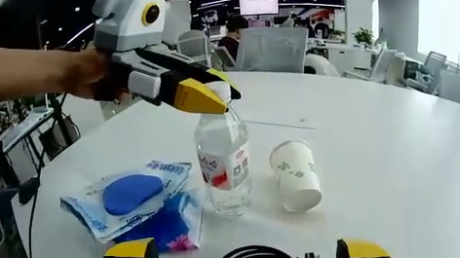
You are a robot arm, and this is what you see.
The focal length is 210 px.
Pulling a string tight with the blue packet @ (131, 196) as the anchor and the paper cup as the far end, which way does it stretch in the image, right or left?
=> right
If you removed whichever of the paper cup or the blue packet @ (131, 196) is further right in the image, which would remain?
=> the blue packet
